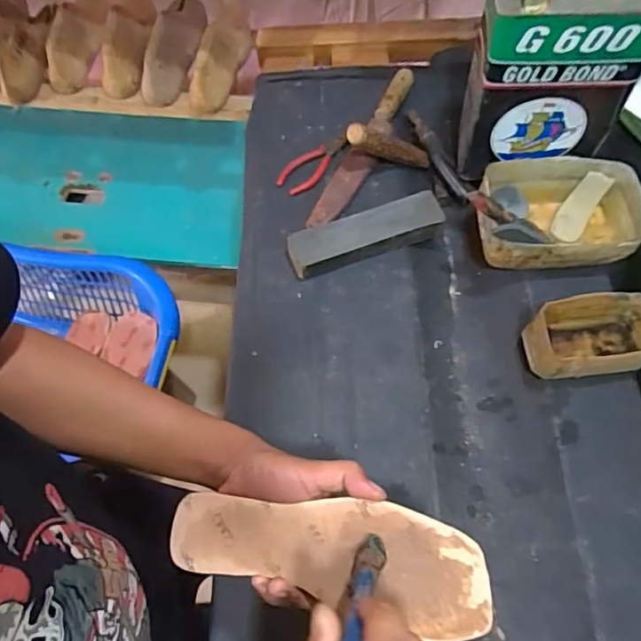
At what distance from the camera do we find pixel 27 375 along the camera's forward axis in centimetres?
39.6

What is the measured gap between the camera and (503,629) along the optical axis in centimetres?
53.2

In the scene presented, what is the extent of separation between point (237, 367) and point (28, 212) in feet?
2.251

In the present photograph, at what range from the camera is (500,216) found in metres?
0.623

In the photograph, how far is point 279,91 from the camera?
84.2 cm

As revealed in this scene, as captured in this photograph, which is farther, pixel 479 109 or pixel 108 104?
pixel 108 104

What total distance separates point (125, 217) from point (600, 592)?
983 mm

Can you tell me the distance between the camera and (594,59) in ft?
1.909

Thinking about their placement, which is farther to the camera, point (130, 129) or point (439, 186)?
point (130, 129)

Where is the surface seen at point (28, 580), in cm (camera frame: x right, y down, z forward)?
(-14.8, 13.1, 25.8)

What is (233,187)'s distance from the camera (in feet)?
3.605

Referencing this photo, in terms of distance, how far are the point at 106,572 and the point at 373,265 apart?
0.472 metres

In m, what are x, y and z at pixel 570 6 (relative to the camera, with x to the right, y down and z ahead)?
(0.238, -0.300, 0.554)

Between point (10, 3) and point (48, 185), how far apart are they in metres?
0.309

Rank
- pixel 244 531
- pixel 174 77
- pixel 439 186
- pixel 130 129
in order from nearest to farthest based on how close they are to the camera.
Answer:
pixel 244 531 → pixel 439 186 → pixel 174 77 → pixel 130 129

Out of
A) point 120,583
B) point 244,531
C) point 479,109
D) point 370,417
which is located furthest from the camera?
point 479,109

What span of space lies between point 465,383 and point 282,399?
8.93 inches

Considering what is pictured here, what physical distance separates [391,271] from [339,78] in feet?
1.133

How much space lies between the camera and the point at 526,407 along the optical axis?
2.053 feet

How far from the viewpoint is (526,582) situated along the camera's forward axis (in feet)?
1.794

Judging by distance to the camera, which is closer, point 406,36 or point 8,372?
point 8,372

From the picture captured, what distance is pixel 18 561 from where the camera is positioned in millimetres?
259

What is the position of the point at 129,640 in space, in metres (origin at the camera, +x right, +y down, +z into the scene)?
(-0.130, 0.217, 0.346)
